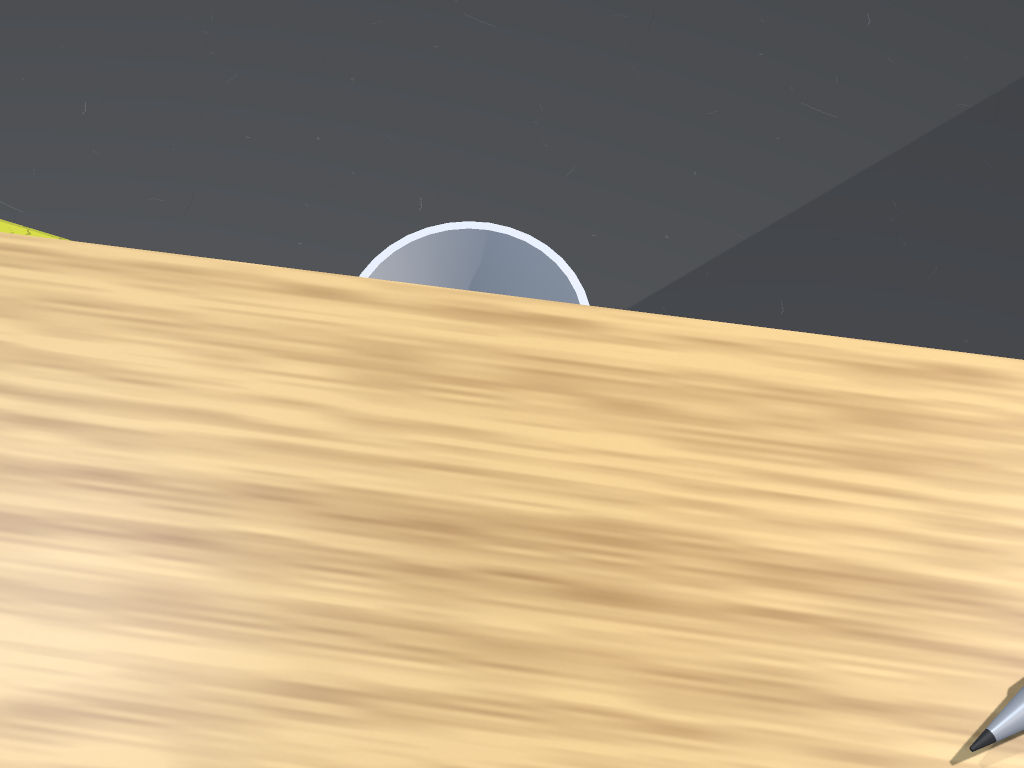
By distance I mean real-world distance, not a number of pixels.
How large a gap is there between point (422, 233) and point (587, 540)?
0.238 meters

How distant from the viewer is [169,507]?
0.329 meters

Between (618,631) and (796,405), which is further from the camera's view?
(796,405)

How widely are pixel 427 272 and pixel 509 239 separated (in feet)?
0.113

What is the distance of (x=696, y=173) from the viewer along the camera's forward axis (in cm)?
143.6

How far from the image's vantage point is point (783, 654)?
314mm

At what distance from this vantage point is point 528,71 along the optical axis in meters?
1.490

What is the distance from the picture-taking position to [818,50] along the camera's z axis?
1.499 meters

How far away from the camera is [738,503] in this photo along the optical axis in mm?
328

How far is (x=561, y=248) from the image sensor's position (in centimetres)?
140.0

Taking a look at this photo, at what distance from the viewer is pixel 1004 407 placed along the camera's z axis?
0.338 m

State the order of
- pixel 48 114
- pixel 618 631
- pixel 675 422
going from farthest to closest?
pixel 48 114 → pixel 675 422 → pixel 618 631

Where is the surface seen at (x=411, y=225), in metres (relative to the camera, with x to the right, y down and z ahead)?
(-0.092, -0.145, 1.412)

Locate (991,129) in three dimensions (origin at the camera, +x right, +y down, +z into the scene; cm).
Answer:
(45.1, -23.9, 145.5)

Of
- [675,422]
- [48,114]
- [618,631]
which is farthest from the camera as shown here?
[48,114]

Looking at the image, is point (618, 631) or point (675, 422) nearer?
point (618, 631)

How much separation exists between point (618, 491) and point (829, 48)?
1.253 metres

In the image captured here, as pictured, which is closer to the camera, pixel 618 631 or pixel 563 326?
pixel 618 631

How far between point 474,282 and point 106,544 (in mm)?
262

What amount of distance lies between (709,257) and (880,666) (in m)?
1.101

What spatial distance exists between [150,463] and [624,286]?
1.068m

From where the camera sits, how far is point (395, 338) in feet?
1.138

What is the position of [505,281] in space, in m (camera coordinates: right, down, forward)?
(-0.002, -0.037, 0.563)
